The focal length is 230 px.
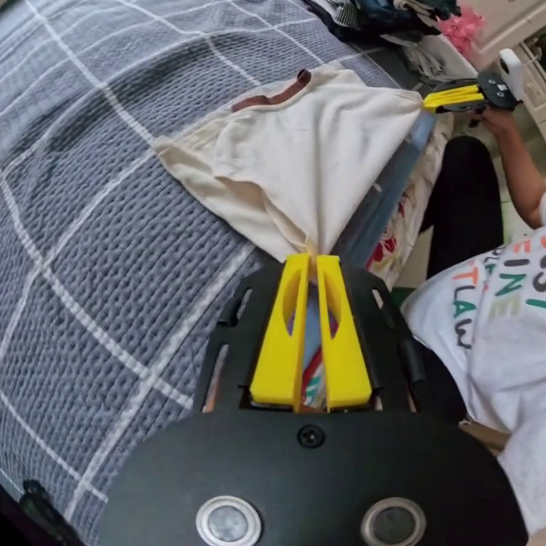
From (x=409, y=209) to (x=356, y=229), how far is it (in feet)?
0.458

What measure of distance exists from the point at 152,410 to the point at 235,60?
451 mm

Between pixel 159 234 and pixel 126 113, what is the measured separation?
6.59 inches

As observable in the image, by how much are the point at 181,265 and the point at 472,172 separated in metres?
0.571

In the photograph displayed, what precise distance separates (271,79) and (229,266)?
288 millimetres

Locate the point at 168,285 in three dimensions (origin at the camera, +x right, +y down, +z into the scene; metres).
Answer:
(-0.094, 0.012, 0.201)

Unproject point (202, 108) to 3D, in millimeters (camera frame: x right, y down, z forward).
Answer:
(-95, -198, 239)

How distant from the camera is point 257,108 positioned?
0.251m

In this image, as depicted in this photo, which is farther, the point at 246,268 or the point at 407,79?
the point at 407,79

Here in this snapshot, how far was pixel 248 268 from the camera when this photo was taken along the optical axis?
225mm

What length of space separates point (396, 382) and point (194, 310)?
0.589 feet

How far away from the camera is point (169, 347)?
193 mm

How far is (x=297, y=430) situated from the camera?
5.0 cm

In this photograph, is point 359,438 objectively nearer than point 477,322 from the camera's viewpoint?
Yes

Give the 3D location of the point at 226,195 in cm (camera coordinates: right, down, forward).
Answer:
(-4.9, -7.8, 22.8)

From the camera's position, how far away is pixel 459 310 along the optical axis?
0.307 meters

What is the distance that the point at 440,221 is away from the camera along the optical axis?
0.431m

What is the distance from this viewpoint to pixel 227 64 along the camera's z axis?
0.258m

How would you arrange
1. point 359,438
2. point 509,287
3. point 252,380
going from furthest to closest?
point 509,287, point 252,380, point 359,438

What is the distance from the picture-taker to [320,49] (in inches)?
12.55

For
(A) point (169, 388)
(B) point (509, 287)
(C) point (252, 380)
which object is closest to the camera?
(C) point (252, 380)

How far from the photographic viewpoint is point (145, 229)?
0.201 m

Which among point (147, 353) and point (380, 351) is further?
point (147, 353)
